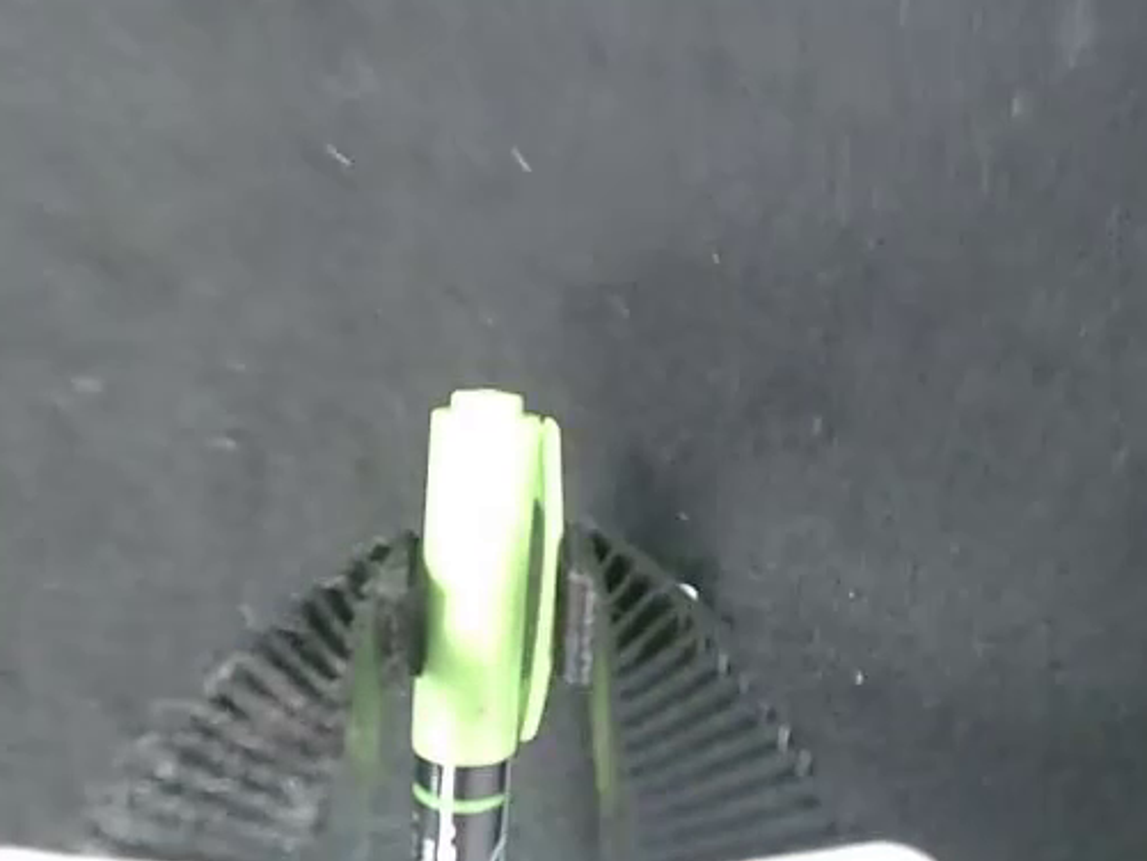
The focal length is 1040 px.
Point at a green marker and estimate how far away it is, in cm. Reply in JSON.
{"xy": [493, 498], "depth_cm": 11.9}
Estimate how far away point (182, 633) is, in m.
0.16
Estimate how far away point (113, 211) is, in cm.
15.0
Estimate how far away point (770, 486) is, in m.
0.15
